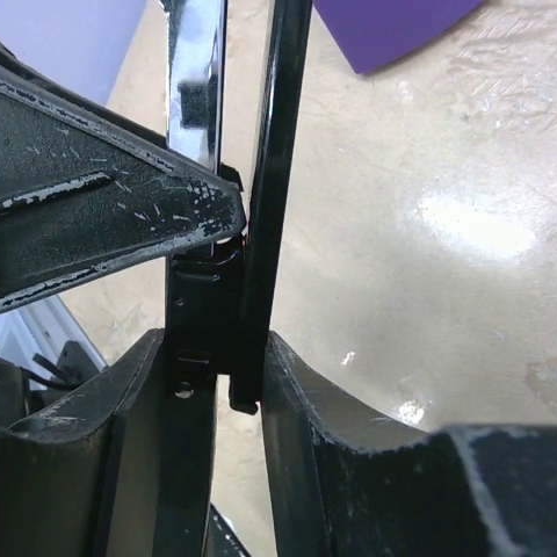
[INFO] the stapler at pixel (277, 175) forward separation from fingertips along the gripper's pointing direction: 1.5 centimeters
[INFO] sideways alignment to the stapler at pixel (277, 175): 1.7 centimeters right
